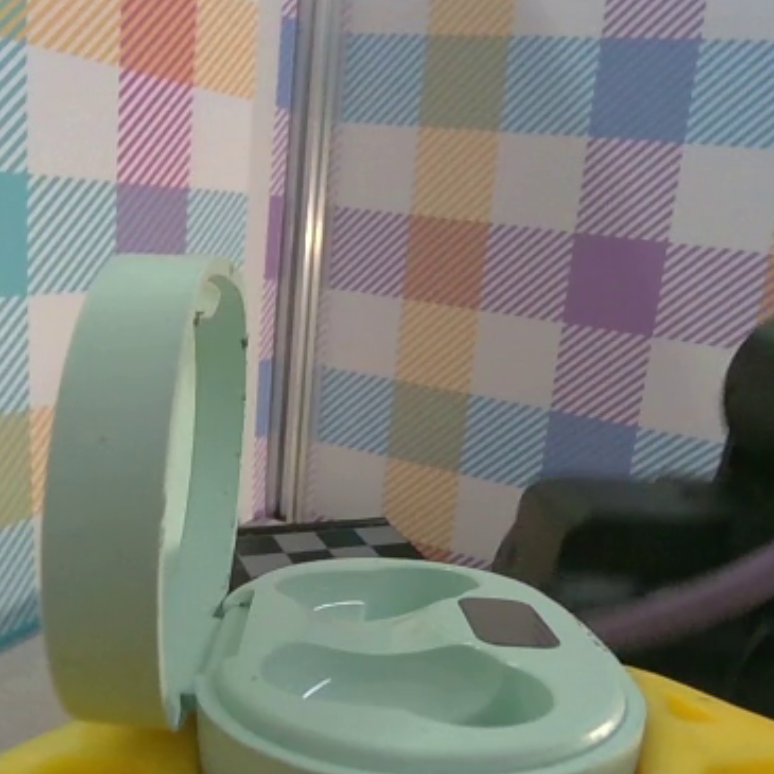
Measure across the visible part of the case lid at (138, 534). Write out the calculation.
Physical span ≈ 3.6 cm
Edge pixels: (125, 721), (159, 258)
Span in pixels = √((159 - 125)² + (721 - 258)²) = 464 px
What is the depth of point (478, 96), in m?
0.818
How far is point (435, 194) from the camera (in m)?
0.855
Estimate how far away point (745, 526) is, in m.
0.231
